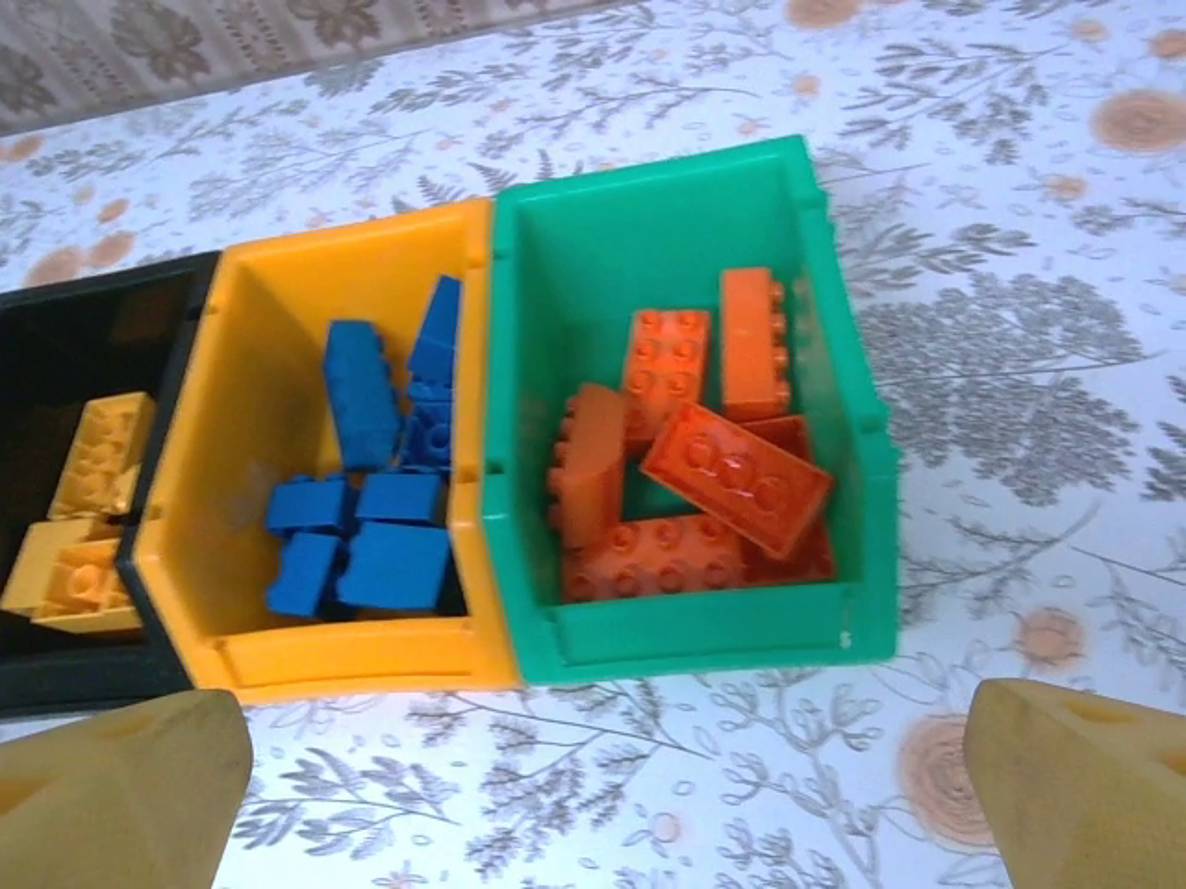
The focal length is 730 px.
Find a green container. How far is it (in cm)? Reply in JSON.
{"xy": [599, 249], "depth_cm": 29.7}
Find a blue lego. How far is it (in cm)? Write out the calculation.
Pixel: (356, 369)
Edges: (331, 400), (394, 387)
Span in pixels = sqrt((394 - 331)**2 + (400 - 387)**2) = 64 px
True span ~ 2.8 cm
Distance = focal length * true span / span in pixels = 730 * 2.8 / 64 = 31.9 cm
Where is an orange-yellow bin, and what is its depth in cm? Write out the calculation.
Pixel: (252, 425)
Edges: (303, 233), (331, 693)
Span in pixels = sqrt((331 - 303)**2 + (693 - 233)**2) = 461 px
True span ~ 18.1 cm
Distance = focal length * true span / span in pixels = 730 * 18.1 / 461 = 28.7 cm
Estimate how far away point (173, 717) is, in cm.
8.0
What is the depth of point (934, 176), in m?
0.34
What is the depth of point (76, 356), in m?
0.35
